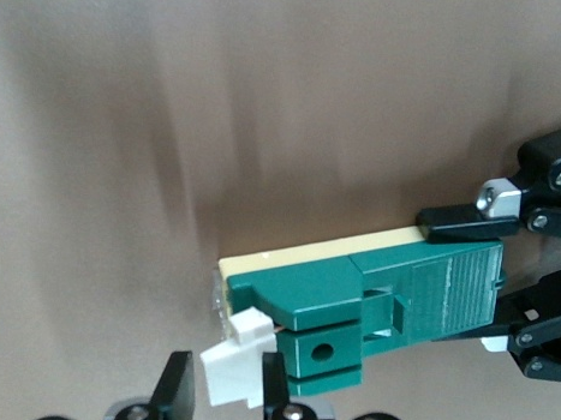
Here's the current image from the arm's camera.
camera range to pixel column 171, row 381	0.136 m.
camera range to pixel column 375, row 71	0.189 m.
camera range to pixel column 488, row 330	0.220 m.
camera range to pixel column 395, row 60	0.189 m.
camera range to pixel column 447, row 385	0.266 m.
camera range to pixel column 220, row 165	0.186 m.
